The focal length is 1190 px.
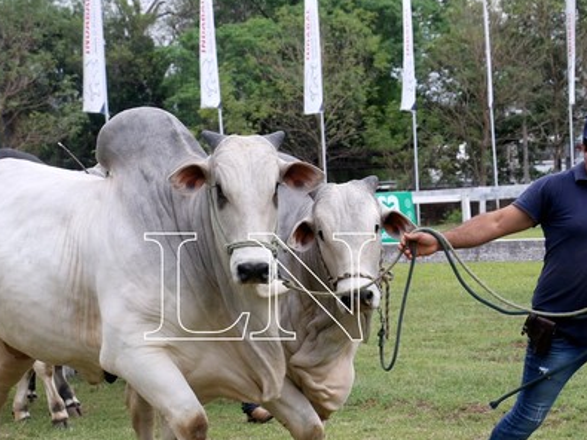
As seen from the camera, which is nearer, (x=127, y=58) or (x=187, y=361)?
(x=187, y=361)

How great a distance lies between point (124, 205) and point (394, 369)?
15.8ft

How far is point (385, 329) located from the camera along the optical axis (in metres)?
6.14

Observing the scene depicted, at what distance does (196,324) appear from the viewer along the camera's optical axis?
537 centimetres

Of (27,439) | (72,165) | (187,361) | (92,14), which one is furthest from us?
(72,165)

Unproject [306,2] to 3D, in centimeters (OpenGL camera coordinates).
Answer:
(33, 543, -2965)

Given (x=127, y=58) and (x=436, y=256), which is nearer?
(x=436, y=256)

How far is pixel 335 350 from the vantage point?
5928 mm

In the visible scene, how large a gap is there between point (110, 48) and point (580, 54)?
17.6 m

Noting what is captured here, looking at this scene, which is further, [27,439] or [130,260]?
[27,439]

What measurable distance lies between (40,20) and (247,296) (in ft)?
126

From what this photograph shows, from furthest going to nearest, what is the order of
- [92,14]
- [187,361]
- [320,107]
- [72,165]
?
[72,165] > [320,107] > [92,14] > [187,361]

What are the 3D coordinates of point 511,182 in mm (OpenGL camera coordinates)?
(8425, 1462, -46104)

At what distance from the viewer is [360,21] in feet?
144

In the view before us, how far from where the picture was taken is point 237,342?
5.42 meters

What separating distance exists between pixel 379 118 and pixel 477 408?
120ft

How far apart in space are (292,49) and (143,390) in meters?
37.2

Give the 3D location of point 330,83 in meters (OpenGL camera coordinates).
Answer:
(1.29, 4.72, -41.32)

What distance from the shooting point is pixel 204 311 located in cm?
540

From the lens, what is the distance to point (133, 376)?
523cm

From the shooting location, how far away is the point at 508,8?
147 ft

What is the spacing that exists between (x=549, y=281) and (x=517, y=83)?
128ft

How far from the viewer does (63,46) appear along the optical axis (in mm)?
42460
